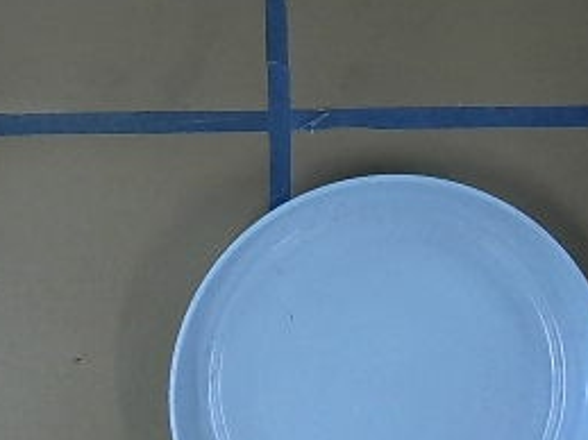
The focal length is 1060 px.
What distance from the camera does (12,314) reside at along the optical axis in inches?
19.32

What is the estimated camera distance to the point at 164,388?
0.50 metres

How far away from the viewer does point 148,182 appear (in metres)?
0.49

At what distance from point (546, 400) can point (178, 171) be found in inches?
7.93

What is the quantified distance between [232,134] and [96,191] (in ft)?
0.22

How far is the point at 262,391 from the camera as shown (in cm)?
49.6

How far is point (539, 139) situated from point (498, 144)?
0.063 feet

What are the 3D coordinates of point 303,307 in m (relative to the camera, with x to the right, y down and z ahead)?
(0.004, 0.040, 0.491)

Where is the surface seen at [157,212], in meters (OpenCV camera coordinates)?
(-0.063, -0.004, 0.488)

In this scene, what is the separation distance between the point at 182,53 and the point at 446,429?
0.21 metres

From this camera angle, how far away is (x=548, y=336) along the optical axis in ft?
1.63

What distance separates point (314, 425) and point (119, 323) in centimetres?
10.2

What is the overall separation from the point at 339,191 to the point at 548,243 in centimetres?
9.6

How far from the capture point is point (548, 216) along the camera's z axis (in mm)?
497

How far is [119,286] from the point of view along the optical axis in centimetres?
49.2

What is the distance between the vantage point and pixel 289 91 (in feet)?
1.59

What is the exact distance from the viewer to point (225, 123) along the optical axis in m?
0.48

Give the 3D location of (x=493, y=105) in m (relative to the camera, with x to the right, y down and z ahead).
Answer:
(0.092, -0.053, 0.489)
